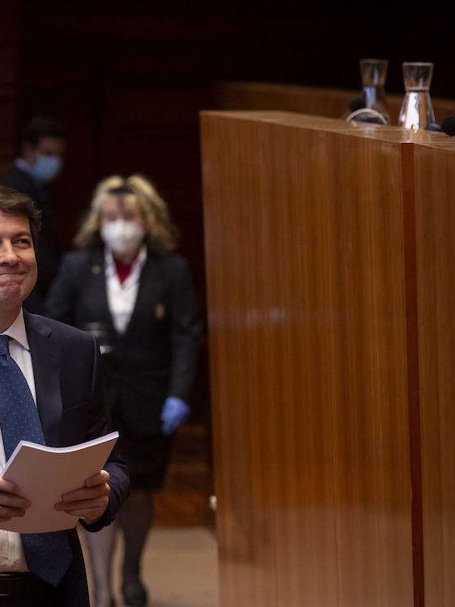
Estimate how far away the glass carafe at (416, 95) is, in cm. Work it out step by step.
Opposite edges: (416, 62), (416, 129)
Physical span across the line of sight ~ 15.1 cm
Apparent span = 129 - 62 = 67 px
Focal length ~ 3190 px
Depth = focal length * physical span / apparent span = 3190 * 15.1 / 67 = 718.9 cm
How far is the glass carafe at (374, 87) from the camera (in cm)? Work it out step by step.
Opposite edges: (383, 59), (385, 123)
Physical span across the line of sight ~ 16.4 cm
Apparent span = sqrt((385 - 383)**2 + (123 - 59)**2) = 64 px
Depth = focal length * physical span / apparent span = 3190 * 16.4 / 64 = 817.4 cm
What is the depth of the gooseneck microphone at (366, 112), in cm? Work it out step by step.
Opposite edges: (344, 117), (388, 121)
Physical span across the line of sight ~ 10.6 cm
Apparent span = sqrt((388 - 344)**2 + (121 - 117)**2) = 44 px
Depth = focal length * physical span / apparent span = 3190 * 10.6 / 44 = 768.5 cm
